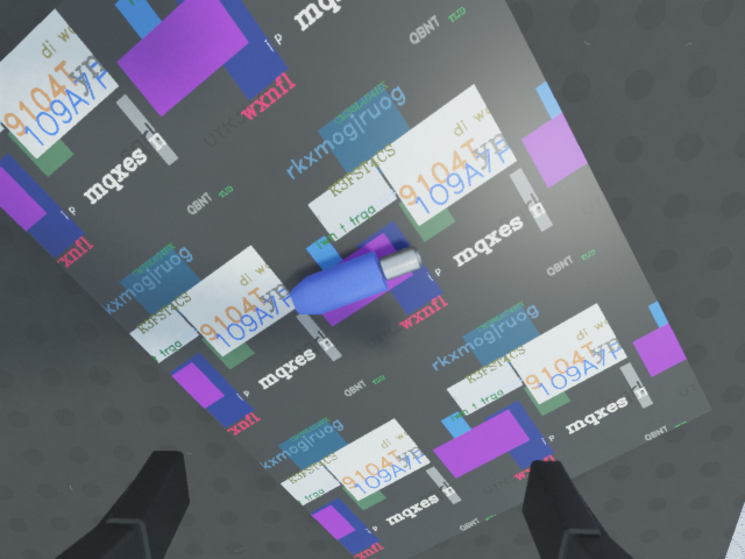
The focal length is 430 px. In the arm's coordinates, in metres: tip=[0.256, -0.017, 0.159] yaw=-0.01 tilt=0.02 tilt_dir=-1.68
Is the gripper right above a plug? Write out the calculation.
Plug: at (352, 281)
Going straight down, the gripper lands at: (363, 330)
Offset right in the image ≈ -0.003 m
Offset up in the image ≈ 0.025 m
Image right, in the arm's axes = (cos(yaw), sin(yaw)) = (cos(-0.01), sin(-0.01)) = (1.000, -0.010)
Image up, in the arm's axes = (-sin(yaw), cos(yaw)) = (0.010, 1.000)
Move = offset right · image right + offset up · image up = -0.003 · (1.000, -0.010) + 0.025 · (0.010, 1.000) = (-0.003, 0.025) m
Goal = tip + move = (0.256, -0.017) + (-0.003, 0.025) = (0.253, 0.008) m
Length of the move = √((-0.003)² + 0.025²) = 0.025 m
Lined up (within 0.02 m)? 0.025 ≥ 0.02, so no
